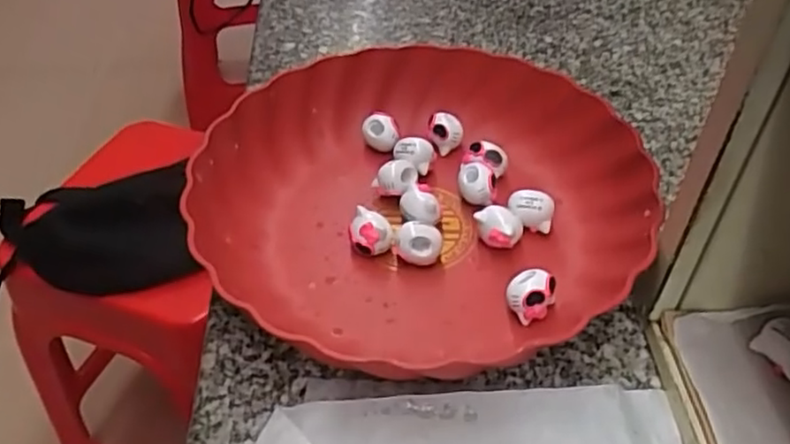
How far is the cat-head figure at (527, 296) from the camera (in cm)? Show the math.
Edges: (527, 268), (527, 325)
Actual size ≈ 2.9 cm
Size in the image = 325 - 268 = 57 px
Focal length ≈ 680 px
Depth = focal length * actual size / size in the image = 680 * 2.9 / 57 = 34.6 cm
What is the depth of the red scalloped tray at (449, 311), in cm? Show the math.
Edges: (180, 209), (662, 209)
Actual size ≈ 27.1 cm
Size in the image = 662 - 180 = 482 px
Depth = focal length * actual size / size in the image = 680 * 27.1 / 482 = 38.2 cm
